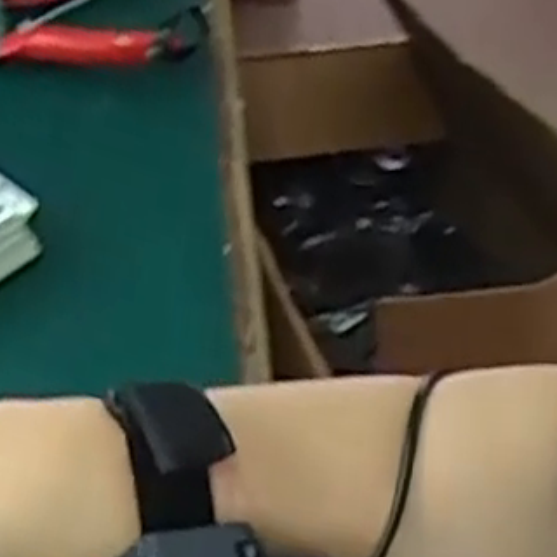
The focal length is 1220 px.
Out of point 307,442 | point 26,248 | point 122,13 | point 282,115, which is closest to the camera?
point 307,442

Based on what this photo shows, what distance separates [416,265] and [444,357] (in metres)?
0.436

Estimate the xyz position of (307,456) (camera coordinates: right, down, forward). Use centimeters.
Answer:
(0.8, 5.2, 35.7)

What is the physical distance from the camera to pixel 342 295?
50.23 inches

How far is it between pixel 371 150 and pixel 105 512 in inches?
47.60

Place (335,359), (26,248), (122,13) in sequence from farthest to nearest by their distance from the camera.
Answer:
(335,359)
(122,13)
(26,248)

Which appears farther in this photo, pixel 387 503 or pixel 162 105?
pixel 162 105

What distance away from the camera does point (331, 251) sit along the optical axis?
4.762 feet

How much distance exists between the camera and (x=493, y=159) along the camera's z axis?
1.238 meters

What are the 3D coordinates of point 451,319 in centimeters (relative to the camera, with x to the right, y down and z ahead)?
(14.3, 3.4, 100.6)

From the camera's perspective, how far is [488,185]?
4.240ft

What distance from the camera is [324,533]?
0.350 meters

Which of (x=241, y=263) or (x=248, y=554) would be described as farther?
(x=241, y=263)

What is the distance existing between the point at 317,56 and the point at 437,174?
21.0cm

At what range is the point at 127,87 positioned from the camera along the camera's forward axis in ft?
1.978

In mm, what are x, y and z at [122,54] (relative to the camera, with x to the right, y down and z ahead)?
(-76, -109, 593)

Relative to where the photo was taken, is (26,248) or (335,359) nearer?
(26,248)

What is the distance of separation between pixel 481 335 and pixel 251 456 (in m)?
0.697

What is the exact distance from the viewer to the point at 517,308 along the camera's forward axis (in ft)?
3.302

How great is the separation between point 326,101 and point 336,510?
118.8cm

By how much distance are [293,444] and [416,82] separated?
116.4cm

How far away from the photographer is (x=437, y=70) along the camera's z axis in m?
1.343

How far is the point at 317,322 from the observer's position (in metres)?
1.284
